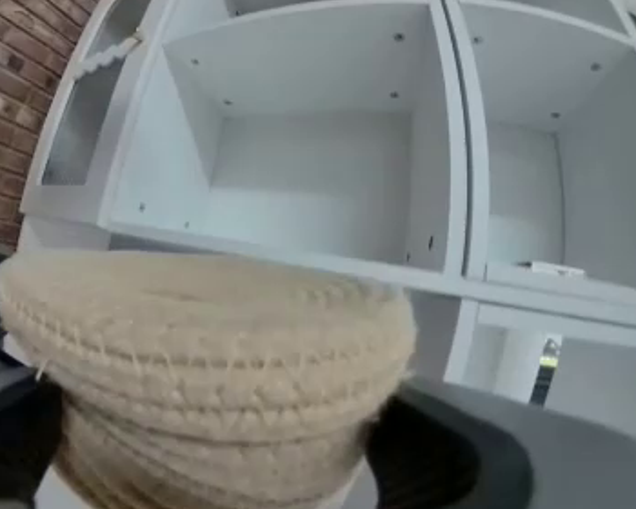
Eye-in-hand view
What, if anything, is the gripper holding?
A beige woven, coiled object
If you stretched a string from the spot at pixel (211, 359) straight to the spot at pixel (53, 171), how long would it be? (Unit: inches)
21.2 in.
What's the 3D distance the spot at pixel (375, 189) to the spot at pixel (271, 468)? (Unit: inches)
19.1 in.
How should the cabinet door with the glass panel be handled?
Gently, avoiding impact on the glass
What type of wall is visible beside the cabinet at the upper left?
A brick wall
